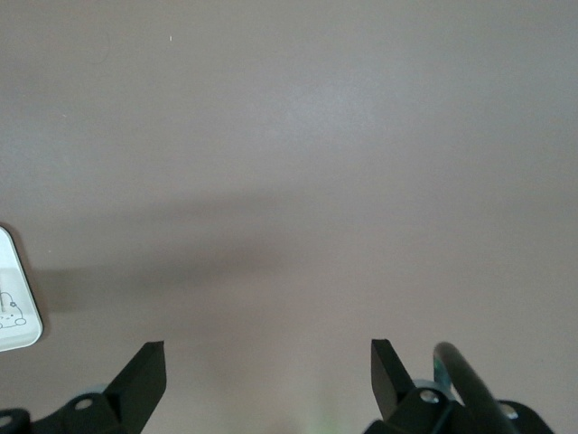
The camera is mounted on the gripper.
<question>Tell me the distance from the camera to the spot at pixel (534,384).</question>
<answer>Estimated at 26.3 inches.</answer>
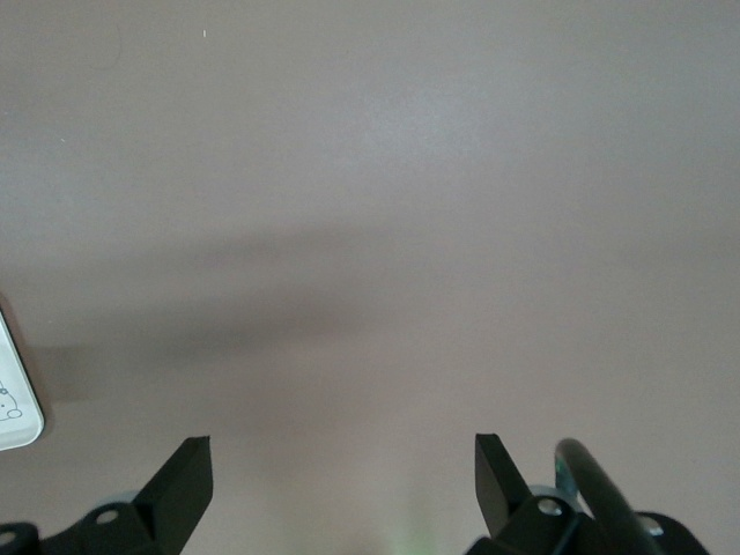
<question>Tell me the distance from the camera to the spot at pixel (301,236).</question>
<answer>Estimated at 21.4 inches.</answer>
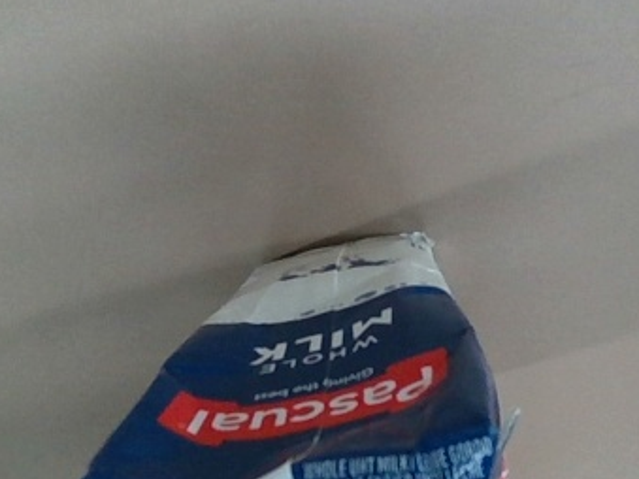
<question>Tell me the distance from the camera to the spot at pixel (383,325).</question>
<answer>Estimated at 7.0 inches.</answer>
